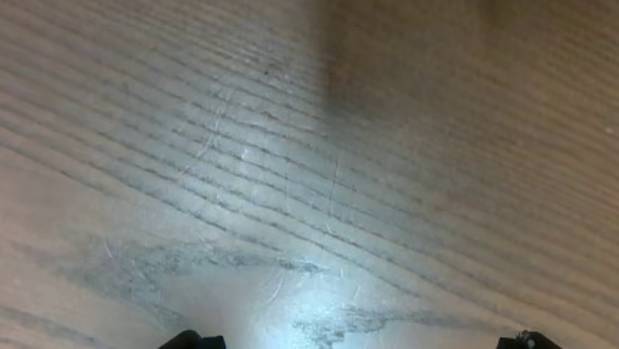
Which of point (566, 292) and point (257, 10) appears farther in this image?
point (566, 292)

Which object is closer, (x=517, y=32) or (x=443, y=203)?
(x=517, y=32)

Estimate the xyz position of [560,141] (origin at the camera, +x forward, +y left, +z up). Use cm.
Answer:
(17.8, -10.1, 1.3)

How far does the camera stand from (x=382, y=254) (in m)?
0.198

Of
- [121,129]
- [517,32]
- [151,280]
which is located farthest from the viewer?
[151,280]

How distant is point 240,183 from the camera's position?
0.192 meters

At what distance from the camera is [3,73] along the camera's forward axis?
185 mm

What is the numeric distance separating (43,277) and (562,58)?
0.759 feet

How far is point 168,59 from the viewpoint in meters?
0.179

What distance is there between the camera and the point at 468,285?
0.201m

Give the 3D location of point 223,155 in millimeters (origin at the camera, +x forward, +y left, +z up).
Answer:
(189, 33, 7)

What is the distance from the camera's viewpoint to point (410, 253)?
7.76 inches

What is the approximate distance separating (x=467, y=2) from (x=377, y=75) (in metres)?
0.041

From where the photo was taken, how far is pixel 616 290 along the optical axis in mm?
197

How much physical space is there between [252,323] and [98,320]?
69 millimetres

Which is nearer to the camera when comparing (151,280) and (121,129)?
(121,129)

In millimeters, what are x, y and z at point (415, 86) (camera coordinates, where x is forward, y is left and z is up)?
(176, -41, 33)

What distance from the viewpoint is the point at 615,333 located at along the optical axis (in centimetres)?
20.4

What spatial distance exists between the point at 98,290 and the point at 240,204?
7.6 cm

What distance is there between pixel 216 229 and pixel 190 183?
0.022m

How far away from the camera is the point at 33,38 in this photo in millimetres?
180

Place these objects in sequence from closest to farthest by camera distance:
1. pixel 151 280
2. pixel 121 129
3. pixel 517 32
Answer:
1. pixel 517 32
2. pixel 121 129
3. pixel 151 280
